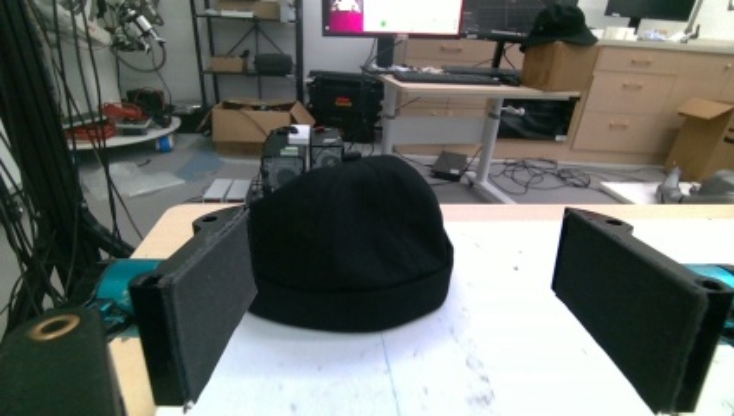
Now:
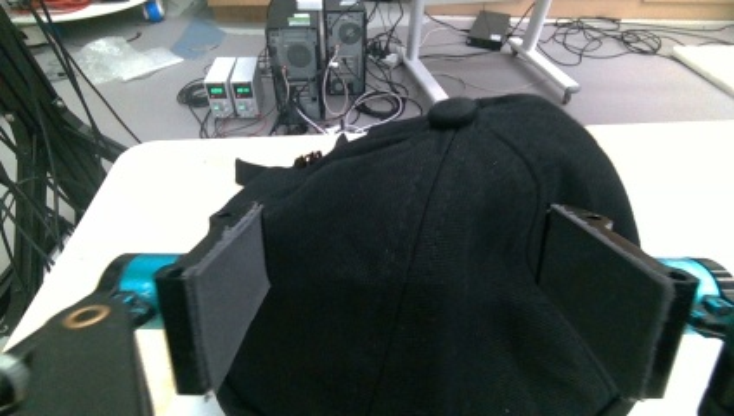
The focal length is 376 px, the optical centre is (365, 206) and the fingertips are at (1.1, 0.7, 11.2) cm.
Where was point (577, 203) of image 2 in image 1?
[403, 192]
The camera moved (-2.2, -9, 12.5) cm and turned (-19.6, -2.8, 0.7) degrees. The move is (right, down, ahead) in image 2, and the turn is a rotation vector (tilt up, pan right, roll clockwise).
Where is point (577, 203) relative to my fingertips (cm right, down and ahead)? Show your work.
Same point in image 1: (403, 192)
Lens distortion: small
Without the rotation = (403, 192) rotated by (19.6, 2.8, -0.7) degrees = (424, 55)
Parallax in x = 424 - 577 = -153 px
Pixels from centre = 424 - 365 = 59 px
Depth = (focal length * move right - pixels from centre * move ahead) / parallax = (376 * (-2.2) - 59 * 12.5) / (-153) = (-827.2 - 737.5) / (-153) = -1564.7 / (-153) = 10.2 cm
Right of the camera = (x - centre x) * depth / focal length = (577 - 365) * 10.2 / 376 = 5.8 cm
Down from the camera = (y - centre y) * depth / focal length = (203 - 206) * 10.2 / 376 = -0.1 cm
From the fingertips = (right, down, depth) - fingertips = (5.8, -0.1, 10.2) - (1.1, 0.7, 11.2) = (4.7, -0.8, -1.0) cm
Between the fingers? maybe
